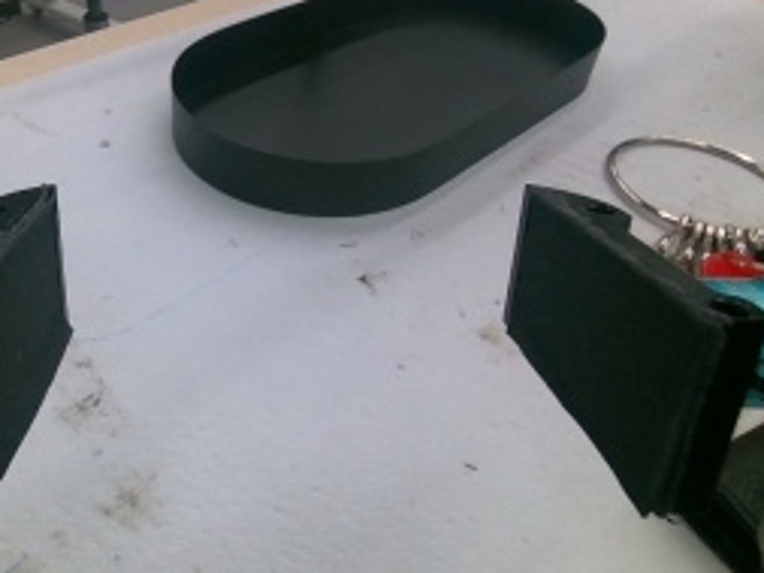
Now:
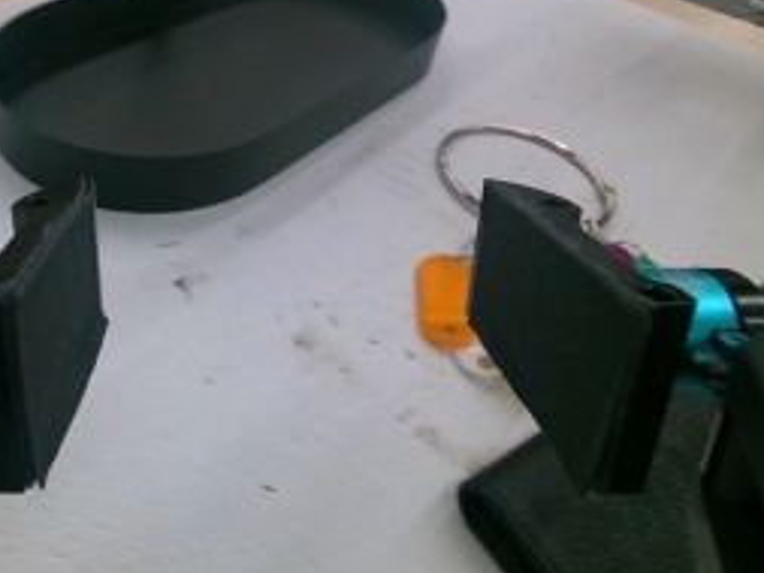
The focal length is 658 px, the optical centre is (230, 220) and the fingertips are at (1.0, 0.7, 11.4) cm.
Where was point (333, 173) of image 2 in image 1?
[500, 182]
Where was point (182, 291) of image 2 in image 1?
[367, 286]
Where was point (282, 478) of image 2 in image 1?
[482, 457]
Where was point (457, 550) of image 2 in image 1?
[673, 539]
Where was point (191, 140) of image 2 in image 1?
[358, 151]
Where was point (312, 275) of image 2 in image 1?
[489, 275]
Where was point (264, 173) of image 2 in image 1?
[433, 181]
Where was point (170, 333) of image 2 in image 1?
[359, 324]
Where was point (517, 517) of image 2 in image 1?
[743, 505]
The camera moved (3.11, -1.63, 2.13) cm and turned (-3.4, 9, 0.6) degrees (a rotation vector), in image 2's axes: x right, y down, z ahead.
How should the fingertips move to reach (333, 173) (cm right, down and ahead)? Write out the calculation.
In image 1: (500, 182)
Lens distortion: small
Without the rotation = (500, 182) rotated by (3.4, -9, -0.6) degrees = (386, 143)
Disparity in x = 386 - 333 = 53 px
Pixels from centre = 386 - 230 = 156 px
Depth = (focal length × move right - pixels from centre × move ahead) / disparity = (658 × 3.11 - 156 × 2.13) / 53 = (2046.38 - 332.28) / 53 = 1714.1 / 53 = 32.3 cm
Right of the camera = (x - centre x) × depth / focal length = (333 - 230) × 32.3 / 658 = 5.1 cm
Down from the camera = (y - centre y) × depth / focal length = (173 - 220) × 32.3 / 658 = -2.3 cm
From the fingertips = (right, down, depth) - fingertips = (5.1, -2.3, 32.3) - (1.0, 0.7, 11.4) = (4.1, -3.0, 20.9) cm
If I closed now, would that point be between the fingertips? no
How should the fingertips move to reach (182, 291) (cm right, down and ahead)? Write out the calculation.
In image 1: (367, 286)
Lens distortion: small
Without the rotation = (367, 286) rotated by (3.4, -9, -0.6) degrees = (262, 245)
Disparity in x = 262 - 182 = 80 px
Pixels from centre = 262 - 230 = 32 px
Depth = (focal length × move right - pixels from centre × move ahead) / disparity = (658 × 3.11 - 32 × 2.13) / 80 = (2046.38 - 68.16) / 80 = 1978.22 / 80 = 24.7 cm
Right of the camera = (x - centre x) × depth / focal length = (182 - 230) × 24.7 / 658 = -1.8 cm
Down from the camera = (y - centre y) × depth / focal length = (291 - 220) × 24.7 / 658 = 2.7 cm
From the fingertips = (right, down, depth) - fingertips = (-1.8, 2.7, 24.7) - (1.0, 0.7, 11.4) = (-2.8, 2.0, 13.3) cm
If I closed now, would that point be between the fingertips? no
